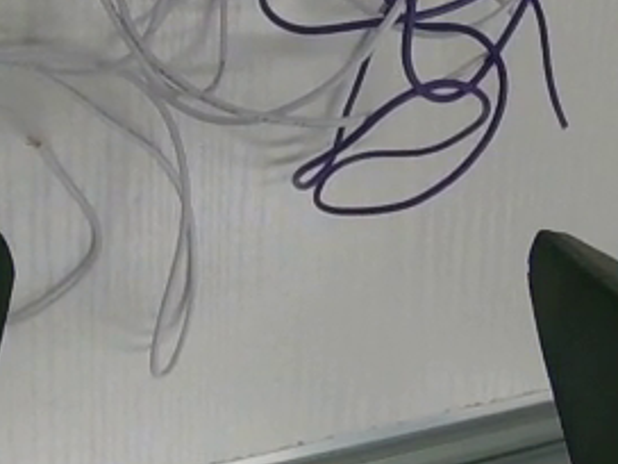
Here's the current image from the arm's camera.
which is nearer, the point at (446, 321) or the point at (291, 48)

The point at (291, 48)

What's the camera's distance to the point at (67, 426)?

241 mm

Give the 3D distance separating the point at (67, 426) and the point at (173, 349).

35 mm

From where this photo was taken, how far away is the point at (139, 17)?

210 mm

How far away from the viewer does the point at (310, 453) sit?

282 mm

